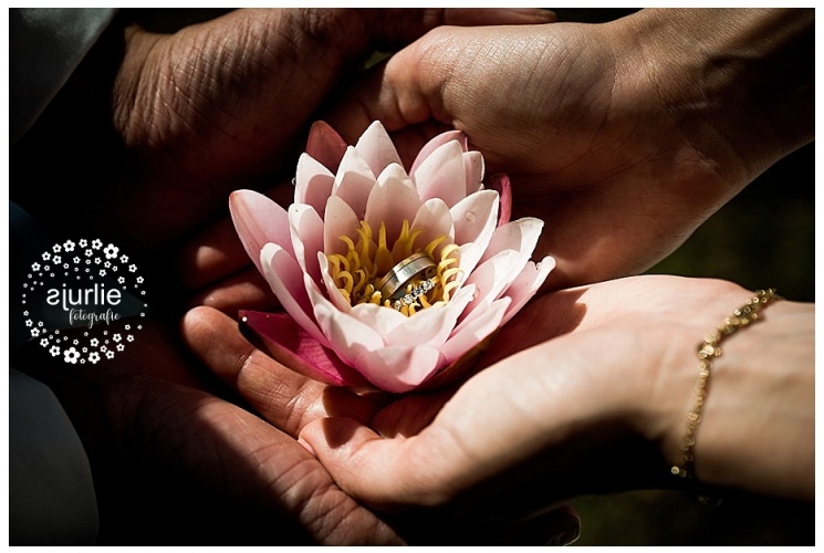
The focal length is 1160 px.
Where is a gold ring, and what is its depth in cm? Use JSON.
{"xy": [403, 274], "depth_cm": 36.7}
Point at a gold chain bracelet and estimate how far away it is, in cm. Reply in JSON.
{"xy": [707, 368], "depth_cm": 33.0}
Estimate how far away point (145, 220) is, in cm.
42.7
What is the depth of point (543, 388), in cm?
32.7
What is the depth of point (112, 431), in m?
0.371
